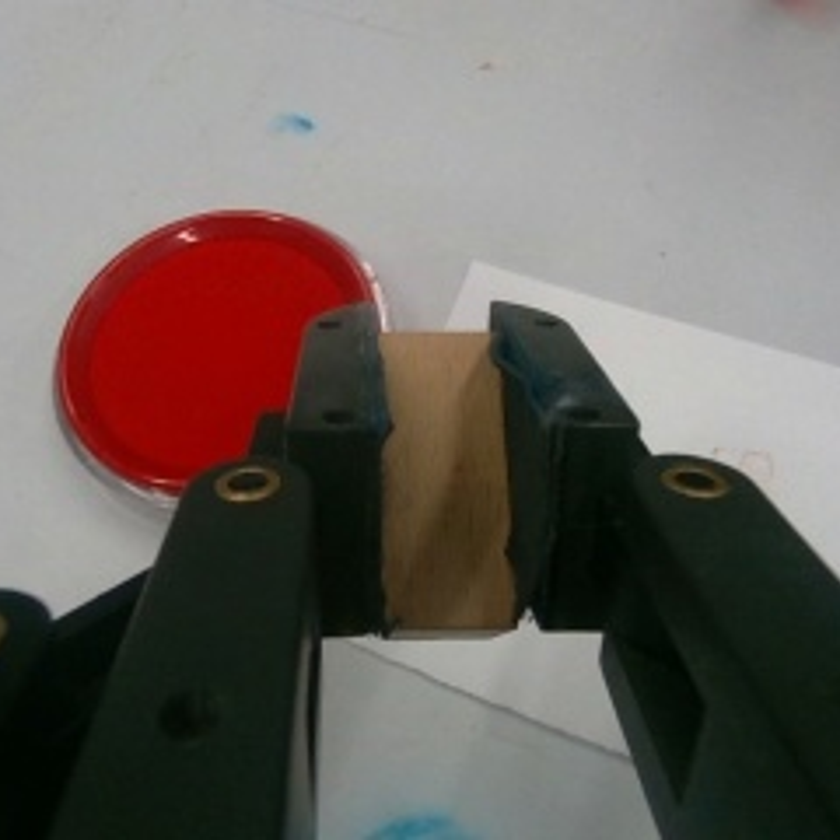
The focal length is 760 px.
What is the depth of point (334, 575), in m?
0.084
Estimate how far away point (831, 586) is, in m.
0.063
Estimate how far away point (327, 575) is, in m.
0.084
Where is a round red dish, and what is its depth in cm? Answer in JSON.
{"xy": [176, 355], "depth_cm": 17.6}
